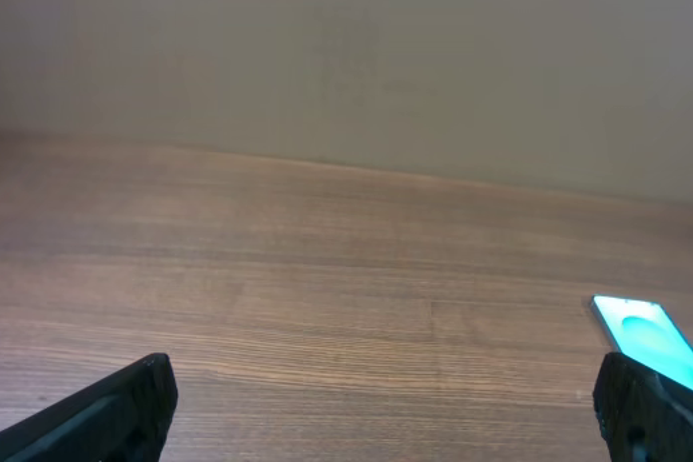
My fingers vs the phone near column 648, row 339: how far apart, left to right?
Estimate: 22.6 centimeters right.
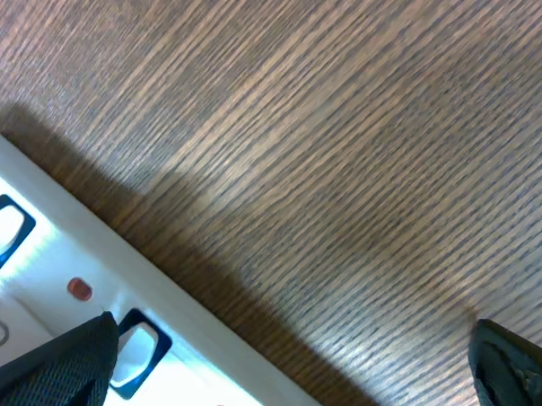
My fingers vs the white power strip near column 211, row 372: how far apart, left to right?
Estimate: 2.2 centimeters left.
